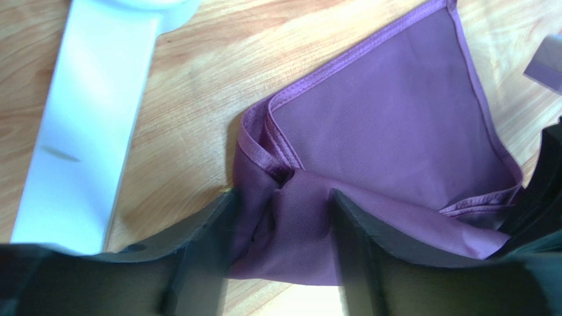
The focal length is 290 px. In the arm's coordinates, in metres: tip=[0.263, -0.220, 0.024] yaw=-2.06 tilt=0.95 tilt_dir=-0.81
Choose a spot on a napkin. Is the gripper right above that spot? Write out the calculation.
Napkin: pixel (396, 125)
Spot straight below the gripper: (283, 196)
Offset right in the picture ≈ 0.091 m
Offset up in the picture ≈ 0.045 m
Picture right, in the arm's axes = (cos(yaw), sin(yaw)) = (cos(-2.06), sin(-2.06)) = (-0.470, -0.883)
Picture up, in the arm's axes = (-sin(yaw), cos(yaw)) = (0.883, -0.470)
Move = offset right × picture right + offset up × picture up = 0.091 × (-0.470, -0.883) + 0.045 × (0.883, -0.470) = (-0.003, -0.102) m
Target = tip + move = (0.263, -0.220) + (-0.003, -0.102) = (0.260, -0.322) m
Distance to move = √((-0.003)² + (-0.102)²) = 0.102 m
Lined up (within 0.02 m)? 0.102 ≥ 0.02, so no
